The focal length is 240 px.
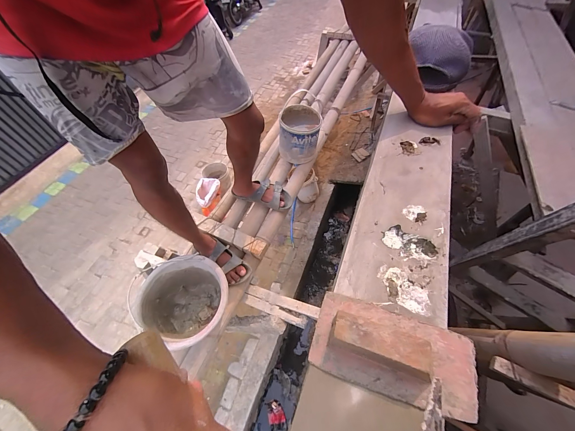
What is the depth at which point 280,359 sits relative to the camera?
2.062 metres

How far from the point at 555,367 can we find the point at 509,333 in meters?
0.118

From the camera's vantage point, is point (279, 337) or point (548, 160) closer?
point (548, 160)

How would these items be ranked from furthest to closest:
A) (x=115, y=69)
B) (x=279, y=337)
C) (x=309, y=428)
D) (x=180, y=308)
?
(x=279, y=337) → (x=180, y=308) → (x=115, y=69) → (x=309, y=428)

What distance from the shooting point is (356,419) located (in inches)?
9.48

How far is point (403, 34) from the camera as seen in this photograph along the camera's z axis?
0.399 metres

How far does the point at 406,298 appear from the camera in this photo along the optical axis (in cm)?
30.4

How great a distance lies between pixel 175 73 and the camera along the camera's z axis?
49.2cm

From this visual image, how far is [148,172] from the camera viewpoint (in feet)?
1.709

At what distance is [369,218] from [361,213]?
0.015m

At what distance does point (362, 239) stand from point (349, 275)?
60mm

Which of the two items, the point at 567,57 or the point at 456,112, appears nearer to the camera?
the point at 456,112

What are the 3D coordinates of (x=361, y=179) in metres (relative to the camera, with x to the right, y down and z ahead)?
(0.753, -0.366, 2.489)

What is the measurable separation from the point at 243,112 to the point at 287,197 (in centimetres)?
44.2

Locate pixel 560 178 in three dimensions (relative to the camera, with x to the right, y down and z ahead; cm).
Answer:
(83.5, -11.2, 74.8)

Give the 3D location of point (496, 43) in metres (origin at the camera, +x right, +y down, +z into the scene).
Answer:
(1.095, -0.902, 1.278)

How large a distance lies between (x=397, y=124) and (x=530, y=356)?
55.7cm

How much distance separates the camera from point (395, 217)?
0.372m

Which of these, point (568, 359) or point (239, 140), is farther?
point (239, 140)

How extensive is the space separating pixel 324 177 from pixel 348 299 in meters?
2.406

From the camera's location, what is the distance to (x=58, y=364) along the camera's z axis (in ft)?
0.468

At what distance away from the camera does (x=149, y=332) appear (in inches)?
7.97

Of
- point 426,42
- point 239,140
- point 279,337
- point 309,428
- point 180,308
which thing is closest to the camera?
point 309,428
